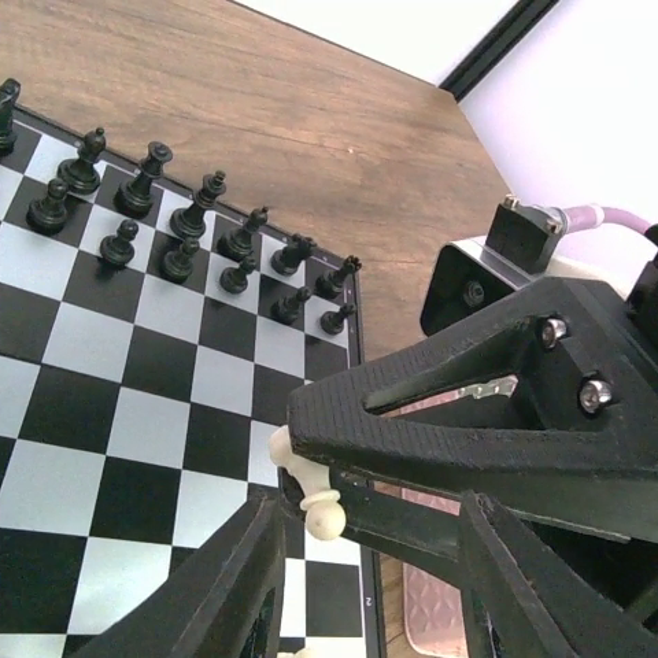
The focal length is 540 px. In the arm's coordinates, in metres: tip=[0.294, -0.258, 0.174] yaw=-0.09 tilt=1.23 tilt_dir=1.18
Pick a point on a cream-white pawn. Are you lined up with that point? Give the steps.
Cream-white pawn: at (325, 514)
Going straight down, the gripper lands at: (107, 646)
Gap right in the picture ≈ 0.001 m
Gap up in the picture ≈ 0.008 m
Picture right, in the arm's axes = (cos(yaw), sin(yaw)) = (cos(-0.09), sin(-0.09)) = (0.996, -0.090)
Picture up, in the arm's axes = (-sin(yaw), cos(yaw)) = (0.090, 0.996)
Move = gap right × picture right + gap up × picture up = 0.001 × (0.996, -0.090) + 0.008 × (0.090, 0.996) = (0.002, 0.008) m
Goal = tip + move = (0.294, -0.258) + (0.002, 0.008) = (0.296, -0.250) m
Distance to move = √(0.002² + 0.008²) = 0.008 m
Lined up (within 0.02 m)? 0.008 < 0.02, so yes
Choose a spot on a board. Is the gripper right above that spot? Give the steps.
Board: at (106, 403)
Going straight down, the gripper lands at: (107, 646)
Gap right in the picture ≈ -0.026 m
Gap up in the picture ≈ 0.087 m
Picture right, in the arm's axes = (cos(yaw), sin(yaw)) = (cos(-0.09), sin(-0.09)) = (0.996, -0.090)
Picture up, in the arm's axes = (-sin(yaw), cos(yaw)) = (0.090, 0.996)
Move = gap right × picture right + gap up × picture up = -0.026 × (0.996, -0.090) + 0.087 × (0.090, 0.996) = (-0.018, 0.089) m
Goal = tip + move = (0.294, -0.258) + (-0.018, 0.089) = (0.276, -0.169) m
Distance to move = √((-0.018)² + 0.089²) = 0.091 m
Lined up (within 0.02 m)? 0.091 ≥ 0.02, so no
